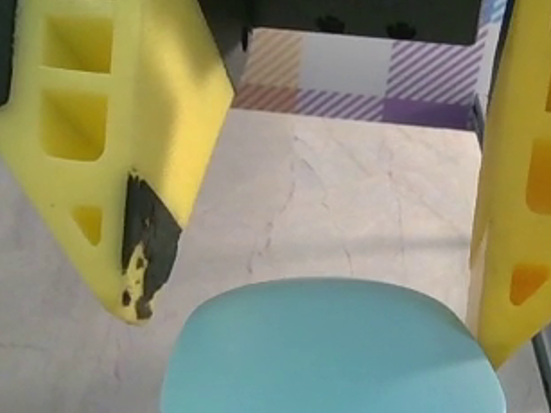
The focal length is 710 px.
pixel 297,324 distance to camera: 8.6 cm.
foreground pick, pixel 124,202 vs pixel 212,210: Pixel 124,202.
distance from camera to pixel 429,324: 8.6 cm.
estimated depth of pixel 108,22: 10.3 cm.
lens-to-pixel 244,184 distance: 55.0 cm.
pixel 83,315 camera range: 43.4 cm.
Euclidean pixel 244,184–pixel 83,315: 17.0 cm.
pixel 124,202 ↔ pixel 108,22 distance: 2.6 cm.
